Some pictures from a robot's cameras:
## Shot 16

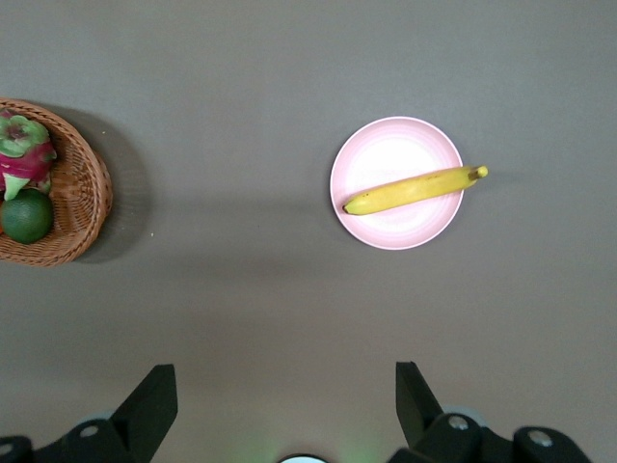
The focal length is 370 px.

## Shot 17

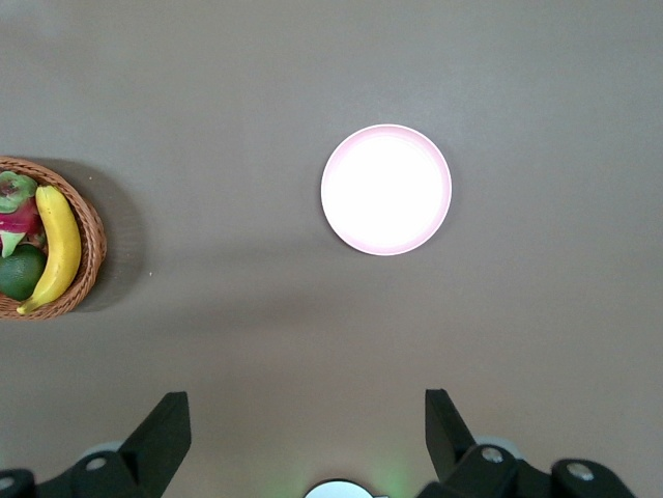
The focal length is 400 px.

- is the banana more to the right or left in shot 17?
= left
